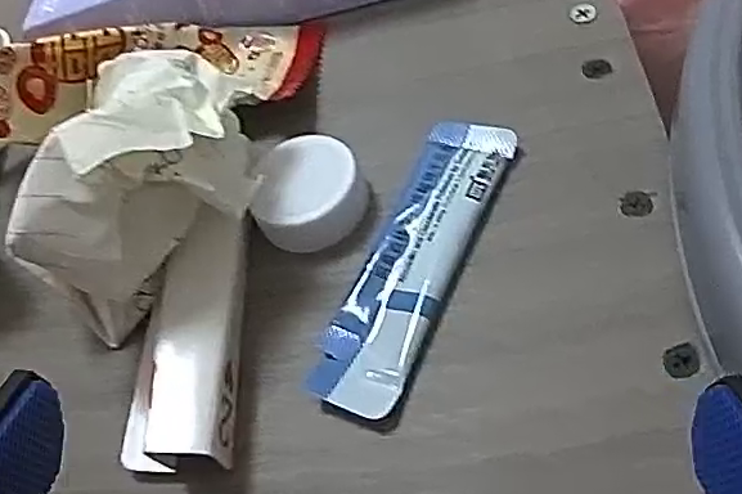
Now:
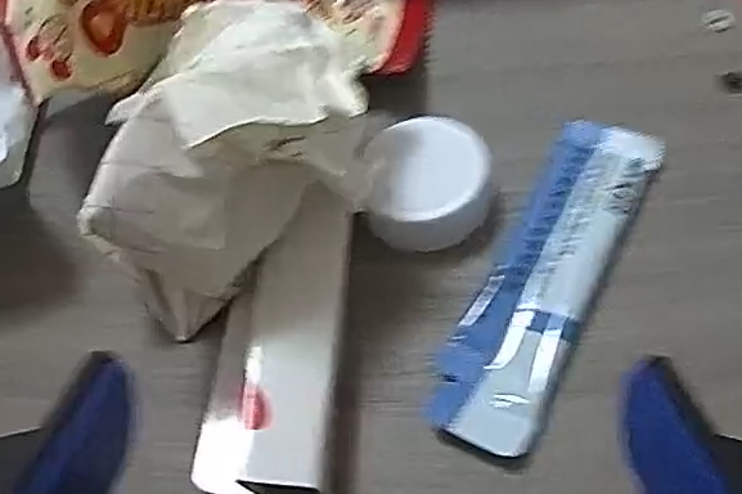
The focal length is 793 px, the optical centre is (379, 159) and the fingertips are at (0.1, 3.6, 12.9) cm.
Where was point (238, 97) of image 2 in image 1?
[121, 132]
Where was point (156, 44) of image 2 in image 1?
[81, 98]
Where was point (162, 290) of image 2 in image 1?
[92, 305]
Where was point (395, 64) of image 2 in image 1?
[284, 92]
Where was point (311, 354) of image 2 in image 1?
[205, 345]
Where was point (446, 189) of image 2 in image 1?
[322, 194]
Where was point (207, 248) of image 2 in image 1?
[107, 261]
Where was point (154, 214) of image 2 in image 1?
[60, 234]
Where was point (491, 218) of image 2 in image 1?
[369, 215]
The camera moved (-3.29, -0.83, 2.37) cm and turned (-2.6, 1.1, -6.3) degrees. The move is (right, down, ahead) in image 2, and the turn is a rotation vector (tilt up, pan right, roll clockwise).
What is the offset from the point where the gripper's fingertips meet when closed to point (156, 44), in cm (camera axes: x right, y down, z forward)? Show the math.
Match in image 1: (81, 98)
Lens distortion: too large to triangulate
Estimated depth ≈ 20.9 cm
Right of the camera ≈ -6.1 cm
Down from the camera ≈ -3.1 cm
Offset = (right, down, depth) − fingertips = (-6.1, -3.1, 20.9) − (0.1, 3.6, 12.9) = (-6.2, -6.7, 8.0) cm
Is that point where the fingertips would close? no
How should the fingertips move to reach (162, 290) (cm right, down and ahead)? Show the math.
Match in image 1: (92, 305)
Lens distortion: too large to triangulate
Estimated depth ≈ 17.1 cm
Right of the camera = (x − centre x) × depth ÷ focal length = (162 − 379) × 17.1 ÷ 793 = -4.7 cm
Down from the camera = (y − centre y) × depth ÷ focal length = (290 − 159) × 17.1 ÷ 793 = 2.8 cm
Offset = (right, down, depth) − fingertips = (-4.7, 2.8, 17.1) − (0.1, 3.6, 12.9) = (-4.8, -0.8, 4.2) cm
Is that point where the fingertips would close? no
